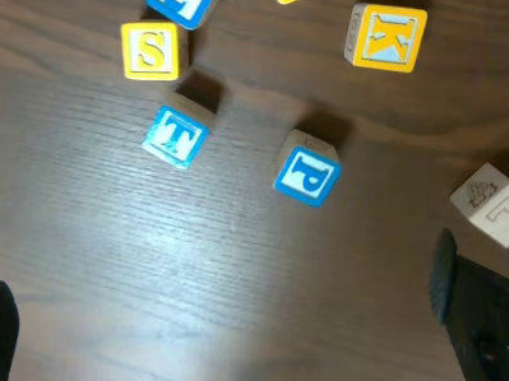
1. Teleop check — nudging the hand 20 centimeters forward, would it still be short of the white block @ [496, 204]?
No
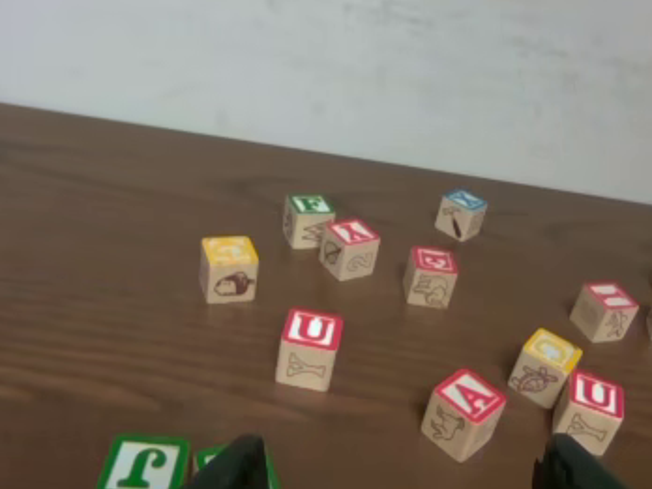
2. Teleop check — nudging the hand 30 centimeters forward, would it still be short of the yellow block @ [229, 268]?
No
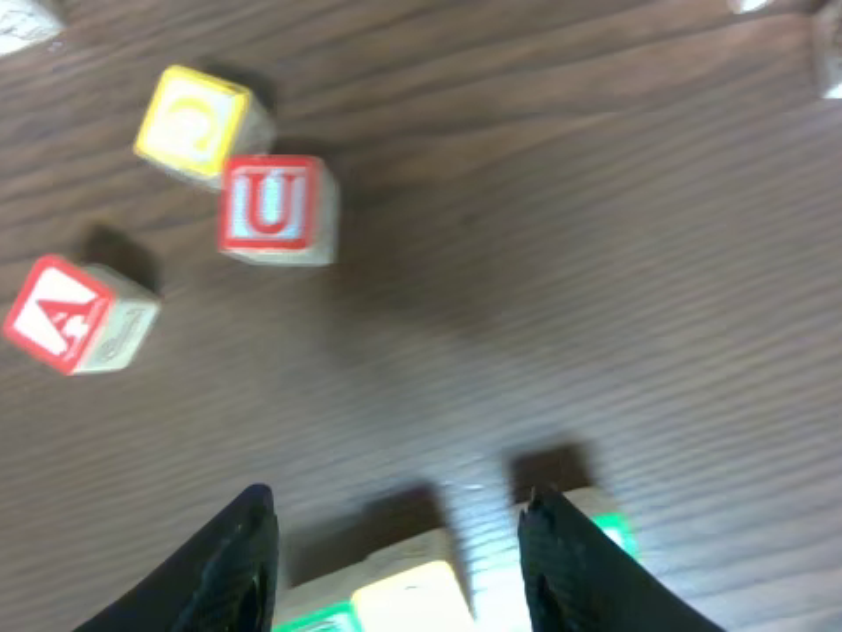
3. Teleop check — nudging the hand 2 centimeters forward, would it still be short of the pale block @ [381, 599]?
Yes
